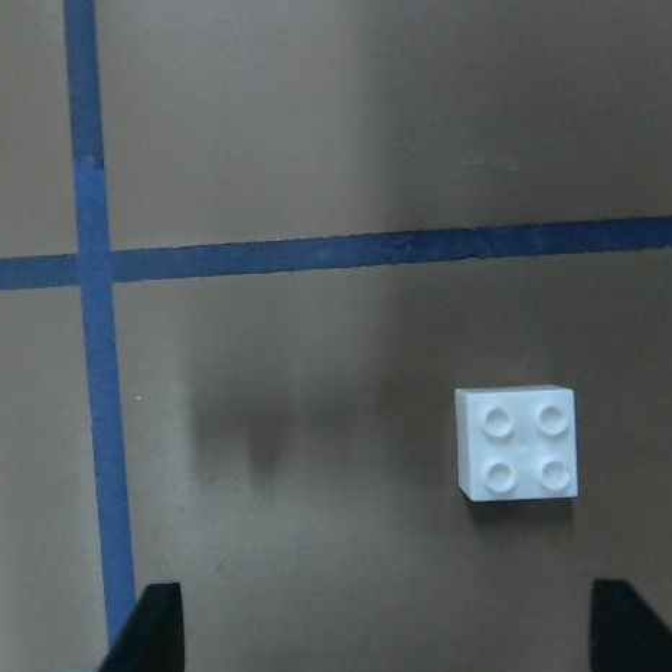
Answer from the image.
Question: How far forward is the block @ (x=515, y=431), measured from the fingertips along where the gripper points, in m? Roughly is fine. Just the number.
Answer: 0.04

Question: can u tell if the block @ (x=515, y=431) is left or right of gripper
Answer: right

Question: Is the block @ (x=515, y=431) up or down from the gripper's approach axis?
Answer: up

